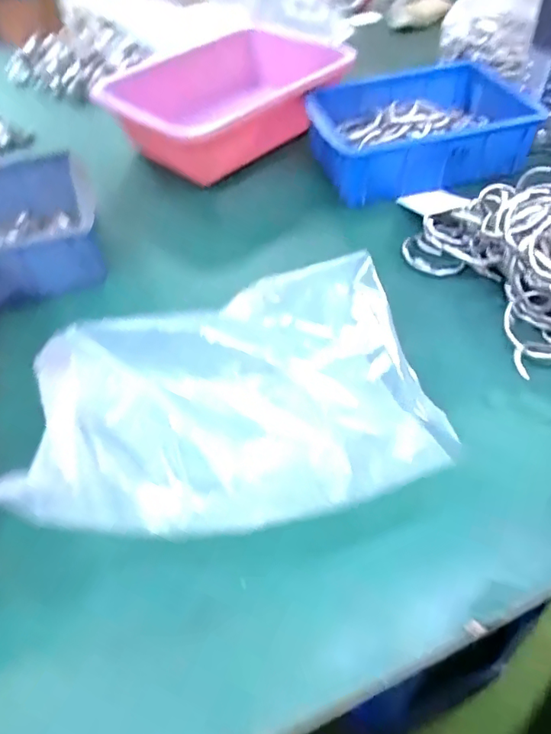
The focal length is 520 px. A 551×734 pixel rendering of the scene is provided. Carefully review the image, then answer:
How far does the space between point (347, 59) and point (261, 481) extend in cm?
57.8

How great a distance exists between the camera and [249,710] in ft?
0.922

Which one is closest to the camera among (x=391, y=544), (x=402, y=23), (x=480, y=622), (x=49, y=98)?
(x=480, y=622)

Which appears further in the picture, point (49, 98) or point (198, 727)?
point (49, 98)

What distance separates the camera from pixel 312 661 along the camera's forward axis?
29.9 centimetres

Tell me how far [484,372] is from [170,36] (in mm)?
942

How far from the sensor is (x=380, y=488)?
300mm

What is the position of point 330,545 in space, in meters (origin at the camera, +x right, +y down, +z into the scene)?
(0.036, 0.116, 0.337)

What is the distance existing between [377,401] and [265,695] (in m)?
0.176

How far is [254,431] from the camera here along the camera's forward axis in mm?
308

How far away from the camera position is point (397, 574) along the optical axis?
32.5cm

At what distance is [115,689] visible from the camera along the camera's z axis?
0.292 m

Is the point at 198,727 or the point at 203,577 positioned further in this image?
the point at 203,577

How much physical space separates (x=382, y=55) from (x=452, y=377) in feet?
2.636

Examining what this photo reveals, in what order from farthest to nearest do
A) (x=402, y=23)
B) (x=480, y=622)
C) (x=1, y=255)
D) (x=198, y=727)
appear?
(x=402, y=23) → (x=1, y=255) → (x=480, y=622) → (x=198, y=727)

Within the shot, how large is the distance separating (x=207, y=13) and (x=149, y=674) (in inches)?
40.35

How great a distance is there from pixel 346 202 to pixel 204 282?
0.628 ft

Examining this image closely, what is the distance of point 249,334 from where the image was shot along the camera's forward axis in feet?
1.099

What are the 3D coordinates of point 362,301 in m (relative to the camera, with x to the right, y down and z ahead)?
(0.055, -0.041, 0.326)

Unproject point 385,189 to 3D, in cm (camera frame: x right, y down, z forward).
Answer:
(12.3, -20.0, 58.1)

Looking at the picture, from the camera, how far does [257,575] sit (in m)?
0.329

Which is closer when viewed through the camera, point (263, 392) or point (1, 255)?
point (263, 392)

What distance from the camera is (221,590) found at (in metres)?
0.324
